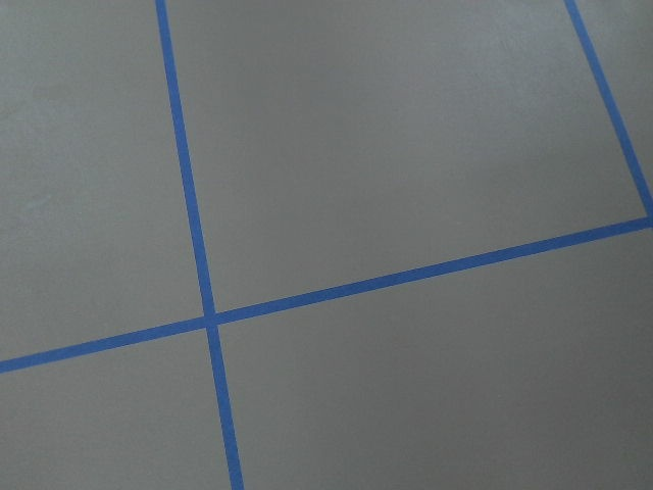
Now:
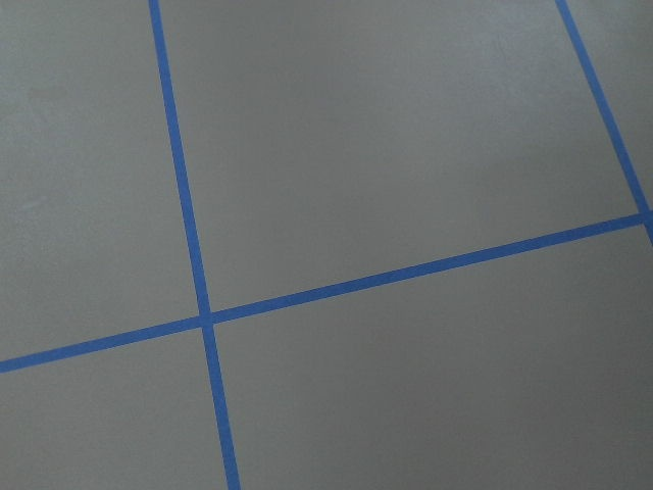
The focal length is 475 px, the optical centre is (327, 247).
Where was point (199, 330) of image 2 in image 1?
[204, 330]
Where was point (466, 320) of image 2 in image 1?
[473, 322]
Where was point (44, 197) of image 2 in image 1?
[49, 196]
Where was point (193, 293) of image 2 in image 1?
[198, 293]
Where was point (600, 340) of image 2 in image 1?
[608, 344]
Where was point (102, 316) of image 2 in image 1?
[107, 316]
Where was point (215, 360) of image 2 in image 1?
[220, 361]
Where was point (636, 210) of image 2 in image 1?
[644, 213]
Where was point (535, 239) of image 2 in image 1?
[542, 241]
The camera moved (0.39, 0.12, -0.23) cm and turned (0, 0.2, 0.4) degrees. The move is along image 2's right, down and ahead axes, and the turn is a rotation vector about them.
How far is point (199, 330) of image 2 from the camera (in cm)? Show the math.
Match in image 1: (204, 330)
Lens distortion: small
Without the rotation = (204, 330) rotated by (0, -0.2, -0.4) degrees = (203, 331)
Parallax in x = 203 - 199 = 4 px, too small to triangulate
Estimated depth ≈ 41.5 cm
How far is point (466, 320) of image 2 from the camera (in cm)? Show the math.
Match in image 1: (473, 322)
Lens distortion: small
Without the rotation = (473, 322) rotated by (0, -0.2, -0.4) degrees = (472, 321)
Parallax in x = 472 - 466 = 6 px, too small to triangulate
Estimated depth ≈ 40.9 cm
